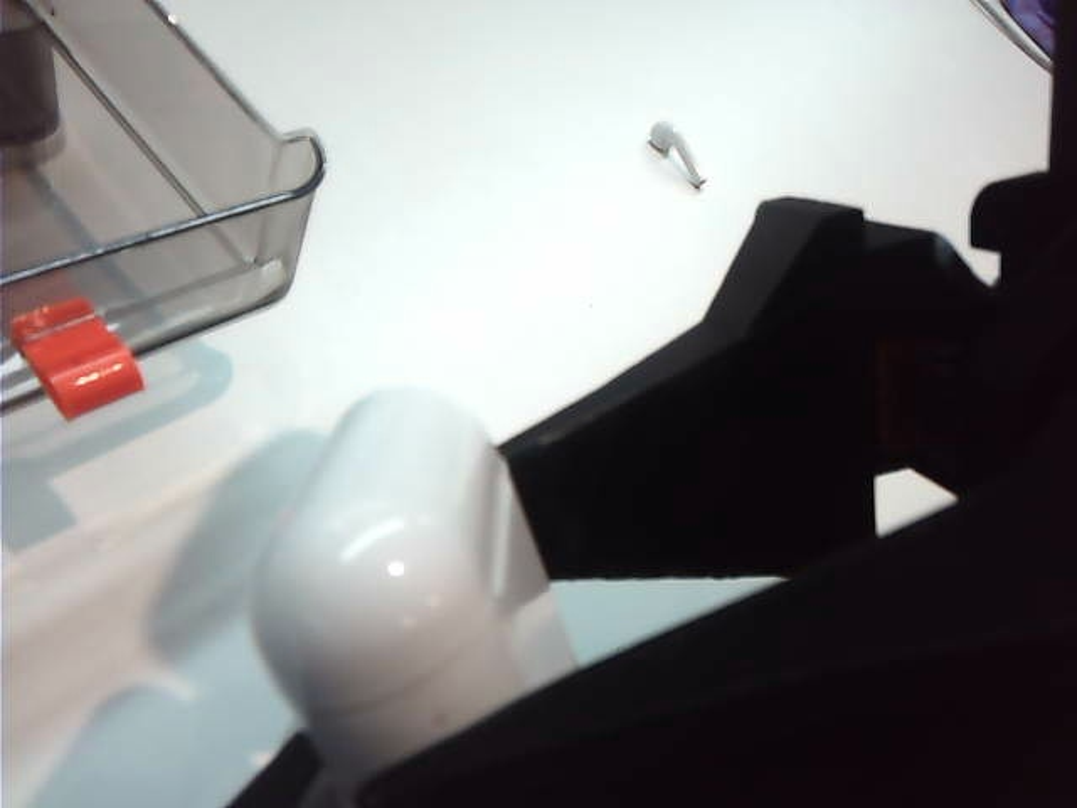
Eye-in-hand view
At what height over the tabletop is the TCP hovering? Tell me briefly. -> The tips are 119 mm up.
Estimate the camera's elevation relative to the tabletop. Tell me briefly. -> The camera is at 214 mm.
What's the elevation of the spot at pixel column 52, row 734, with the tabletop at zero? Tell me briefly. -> Its height is 0 mm.
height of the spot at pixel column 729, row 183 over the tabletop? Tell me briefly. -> It's 0 mm up.
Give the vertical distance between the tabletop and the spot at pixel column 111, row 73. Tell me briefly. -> Its height is 62 mm.
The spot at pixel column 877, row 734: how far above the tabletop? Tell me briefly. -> It's 169 mm up.
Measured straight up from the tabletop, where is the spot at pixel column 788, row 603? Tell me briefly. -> Its height is 168 mm.
